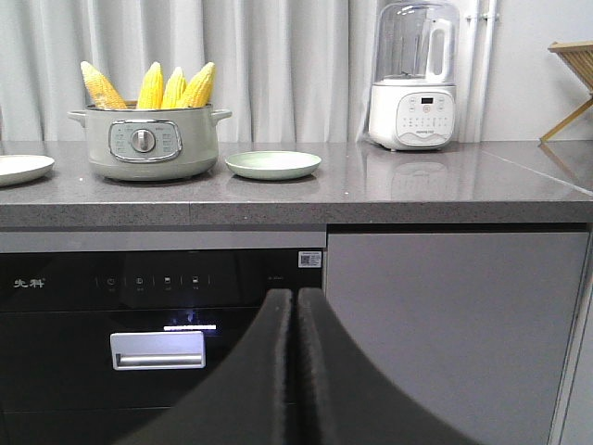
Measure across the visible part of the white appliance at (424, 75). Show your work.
Physical span ~ 22.1 cm
Opposite edges: (372, 72), (454, 78)
Apparent span = sqrt((454 - 372)**2 + (78 - 72)**2) = 82 px
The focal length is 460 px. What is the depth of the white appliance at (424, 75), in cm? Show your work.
Depth = focal length * physical span / apparent span = 460 * 22.1 / 82 = 124.0 cm
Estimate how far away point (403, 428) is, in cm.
6.2
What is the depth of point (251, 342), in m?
0.089
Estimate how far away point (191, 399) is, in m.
0.070
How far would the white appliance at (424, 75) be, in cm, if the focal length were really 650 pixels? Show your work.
Depth = focal length * physical span / apparent span = 650 * 22.1 / 82 = 175.2 cm
